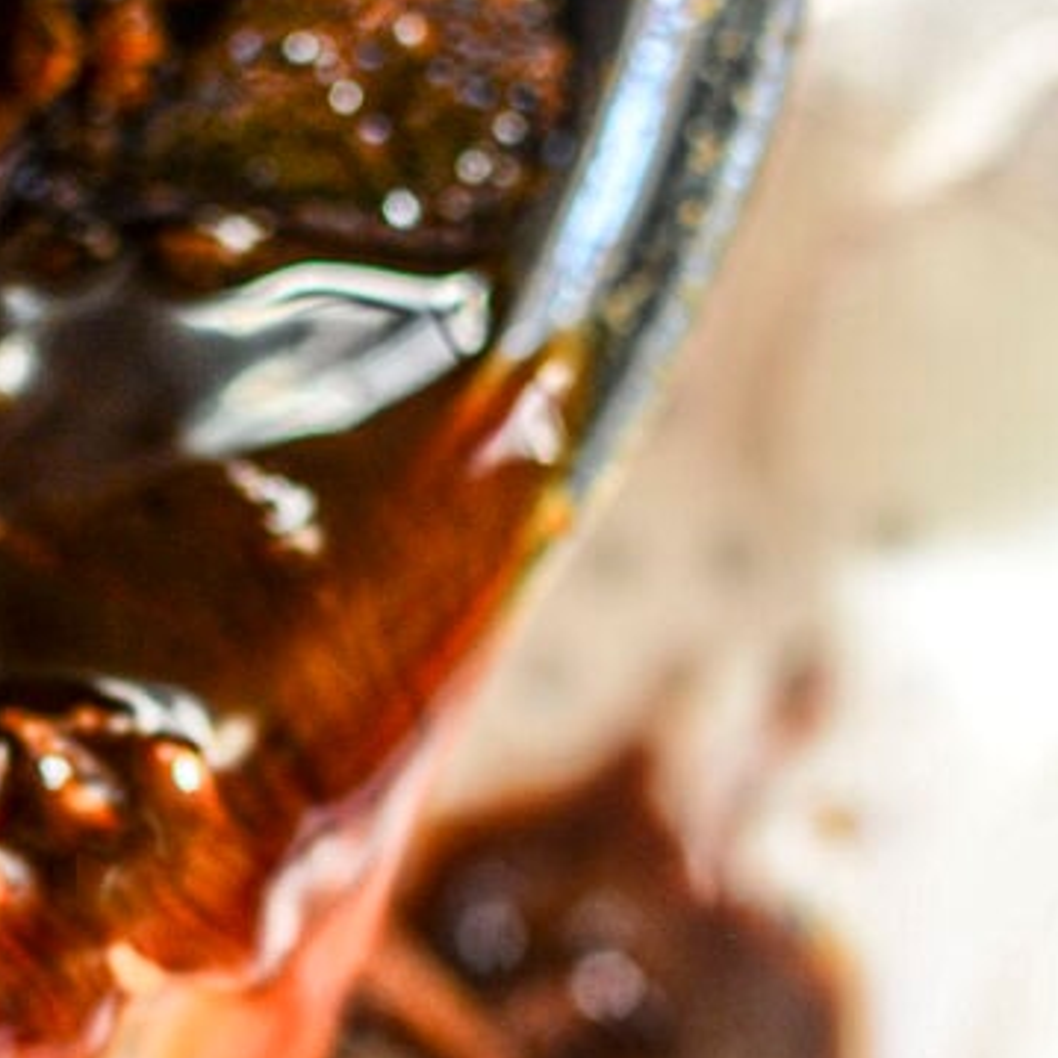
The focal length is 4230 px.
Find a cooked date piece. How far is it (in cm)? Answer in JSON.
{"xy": [369, 104], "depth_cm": 36.1}
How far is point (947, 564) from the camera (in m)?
0.452
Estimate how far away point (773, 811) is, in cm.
46.2
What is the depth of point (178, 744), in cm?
34.0
